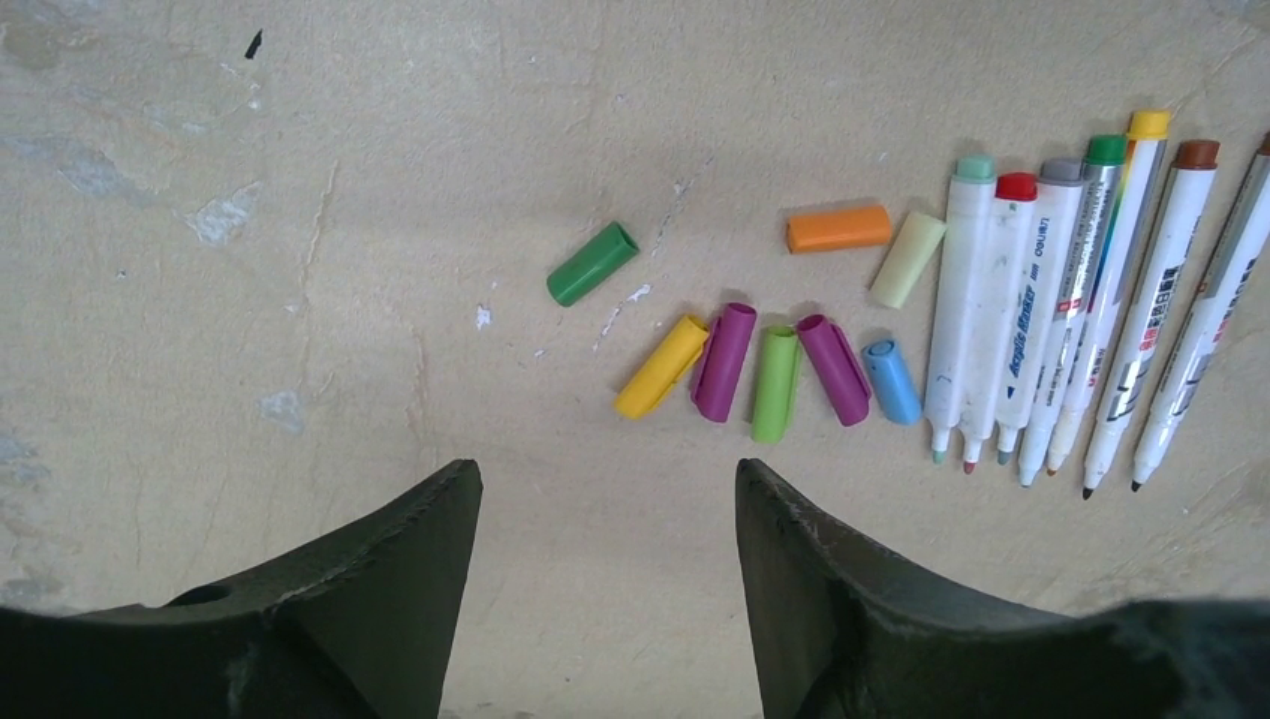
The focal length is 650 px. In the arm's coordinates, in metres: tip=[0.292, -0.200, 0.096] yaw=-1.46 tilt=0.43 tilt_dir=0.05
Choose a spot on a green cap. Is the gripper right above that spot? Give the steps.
Green cap: pixel (605, 253)
Spot straight below the gripper: (615, 338)
Offset right in the picture: about -0.002 m
Offset up in the picture: about 0.032 m
Picture right, in the arm's axes = (cos(yaw), sin(yaw)) = (cos(-1.46), sin(-1.46)) = (0.111, -0.994)
Picture up, in the arm's axes = (-sin(yaw), cos(yaw)) = (0.994, 0.111)
Move = offset right * picture right + offset up * picture up = -0.002 * (0.111, -0.994) + 0.032 * (0.994, 0.111) = (0.032, 0.006) m
New position = tip + move = (0.292, -0.200) + (0.032, 0.006) = (0.324, -0.194) m
Length of the move = sqrt(0.032^2 + 0.006^2) = 0.033 m
Lined up (within 0.02 m)? 0.033 >= 0.02, so no
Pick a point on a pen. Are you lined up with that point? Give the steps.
Pen: pixel (1192, 173)
Spot straight below the gripper: (615, 338)
Offset right in the picture: about 0.176 m
Offset up in the picture: about 0.059 m
Picture right, in the arm's axes = (cos(yaw), sin(yaw)) = (cos(-1.46), sin(-1.46)) = (0.111, -0.994)
Picture up, in the arm's axes = (-sin(yaw), cos(yaw)) = (0.994, 0.111)
Move = offset right * picture right + offset up * picture up = 0.176 * (0.111, -0.994) + 0.059 * (0.994, 0.111) = (0.078, -0.168) m
New position = tip + move = (0.292, -0.200) + (0.078, -0.168) = (0.370, -0.368) m
Length of the move = sqrt(0.078^2 + (-0.168)^2) = 0.185 m
Lined up (within 0.02 m)? 0.185 >= 0.02, so no
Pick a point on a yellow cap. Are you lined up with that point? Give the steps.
Yellow cap: pixel (676, 352)
Spot straight below the gripper: (615, 338)
Offset right in the picture: about 0.020 m
Offset up in the picture: about -0.001 m
Picture right, in the arm's axes = (cos(yaw), sin(yaw)) = (cos(-1.46), sin(-1.46)) = (0.111, -0.994)
Picture up, in the arm's axes = (-sin(yaw), cos(yaw)) = (0.994, 0.111)
Move = offset right * picture right + offset up * picture up = 0.020 * (0.111, -0.994) + (-0.001) * (0.994, 0.111) = (0.001, -0.020) m
New position = tip + move = (0.292, -0.200) + (0.001, -0.020) = (0.293, -0.220) m
Length of the move = sqrt(0.001^2 + (-0.020)^2) = 0.02002 m
Lined up (within 0.02 m)? 0.02002 >= 0.02, so no
